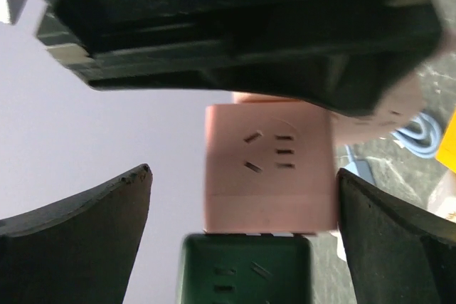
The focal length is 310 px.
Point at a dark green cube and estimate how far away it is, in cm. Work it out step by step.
Position in the image: (243, 268)
Edge pixels: (180, 269), (310, 269)
Apparent size = 310 − 180 = 130 px
Real size ≈ 5.3 cm
Distance = focal length × real size ÷ apparent size = 310 × 5.3 ÷ 130 = 12.6 cm
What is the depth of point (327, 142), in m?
0.135
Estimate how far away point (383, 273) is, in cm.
9.1
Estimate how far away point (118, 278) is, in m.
0.111
